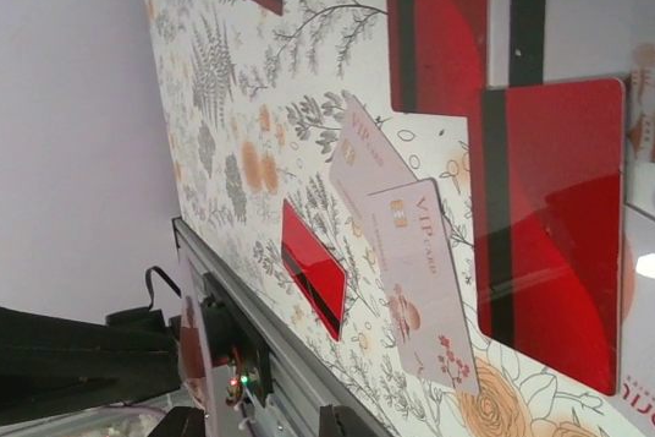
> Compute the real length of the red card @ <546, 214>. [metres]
0.085 m
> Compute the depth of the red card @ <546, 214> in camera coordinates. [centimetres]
15.2 cm
